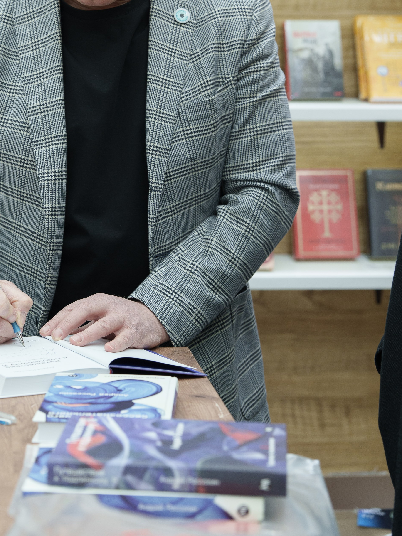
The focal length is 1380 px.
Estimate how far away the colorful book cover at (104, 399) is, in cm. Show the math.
Opposite edges: (34, 414), (173, 414)
True span ~ 16.7 cm
Span in pixels = 173 - 34 = 139 px
Distance from the camera = focal length * true span / span in pixels = 1380 * 16.7 / 139 = 165.8 cm
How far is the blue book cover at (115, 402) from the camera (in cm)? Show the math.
Opposite edges: (35, 413), (175, 401)
True span ~ 17.1 cm
Span in pixels = sqrt((175 - 35)**2 + (413 - 401)**2) = 141 px
Distance from the camera = focal length * true span / span in pixels = 1380 * 17.1 / 141 = 167.4 cm
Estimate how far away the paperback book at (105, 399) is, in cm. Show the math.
Opposite edges: (34, 415), (173, 415)
True span ~ 16.8 cm
Span in pixels = 173 - 34 = 139 px
Distance from the camera = focal length * true span / span in pixels = 1380 * 16.8 / 139 = 166.8 cm
